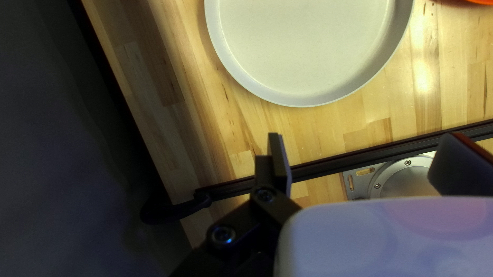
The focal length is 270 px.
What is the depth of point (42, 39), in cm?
40.6
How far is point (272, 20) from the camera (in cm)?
35.0
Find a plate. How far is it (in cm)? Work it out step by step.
Position in the image: (303, 49)
Edges: (217, 53), (393, 53)
Span in the image = 393 - 217 = 176 px
Real span ≈ 22.4 cm
Depth = focal length * real span / span in the image = 270 * 22.4 / 176 = 34.4 cm
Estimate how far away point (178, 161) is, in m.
0.431
